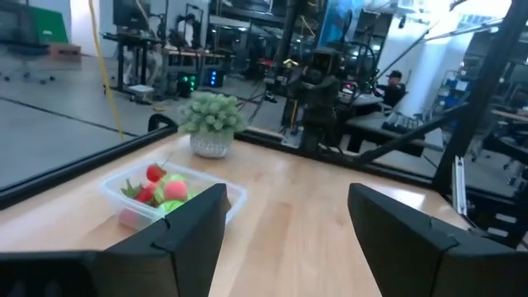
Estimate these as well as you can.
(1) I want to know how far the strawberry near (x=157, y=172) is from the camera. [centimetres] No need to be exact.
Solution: 40
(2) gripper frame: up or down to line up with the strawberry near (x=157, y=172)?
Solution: down
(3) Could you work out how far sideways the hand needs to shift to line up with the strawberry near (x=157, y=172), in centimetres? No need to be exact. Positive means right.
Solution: -18
